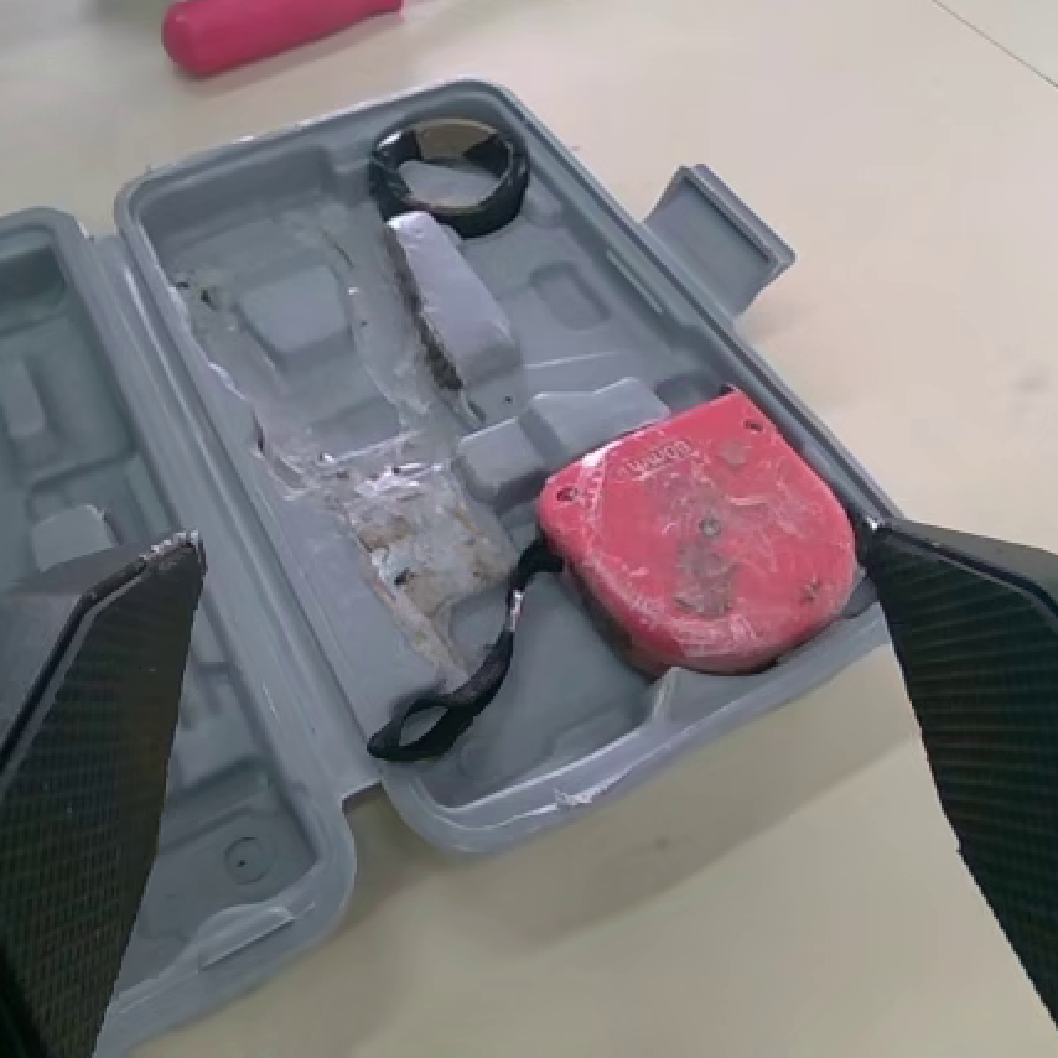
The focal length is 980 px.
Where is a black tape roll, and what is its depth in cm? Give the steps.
Location: (449, 139)
Opposite edges: (372, 155), (523, 191)
Apparent size = sqrt((523 - 372)^2 + (191 - 155)^2) = 155 px
Real size: about 4.5 cm
Depth = focal length * real size / apparent size = 980 * 4.5 / 155 = 28.5 cm
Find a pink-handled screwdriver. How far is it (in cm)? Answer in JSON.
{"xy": [229, 28], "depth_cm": 32.4}
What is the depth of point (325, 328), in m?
0.253
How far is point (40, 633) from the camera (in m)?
0.072
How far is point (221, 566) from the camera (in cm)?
19.7
